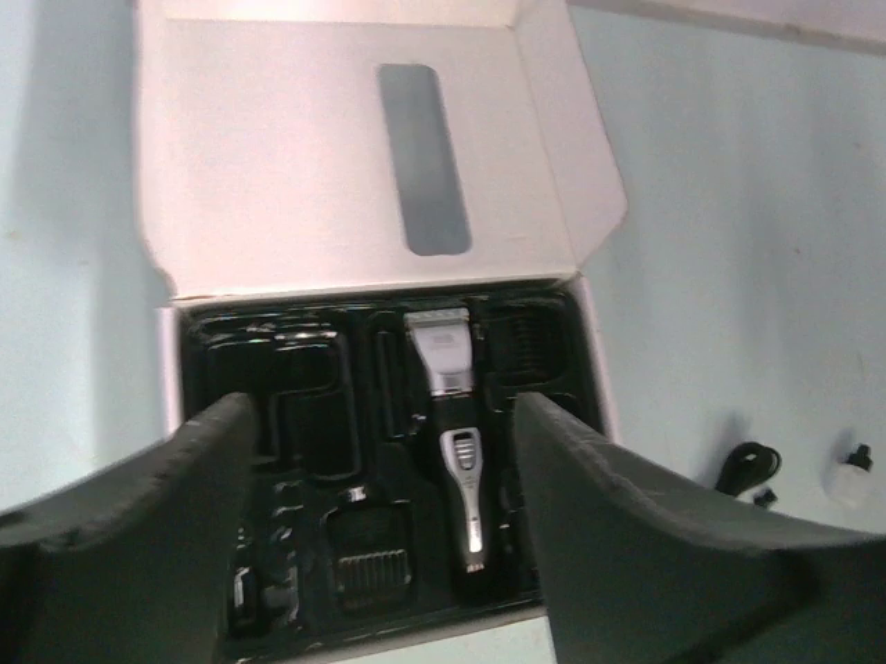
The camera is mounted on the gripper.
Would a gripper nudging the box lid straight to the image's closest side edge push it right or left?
Left.

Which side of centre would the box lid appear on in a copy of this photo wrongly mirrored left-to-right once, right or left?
Right.

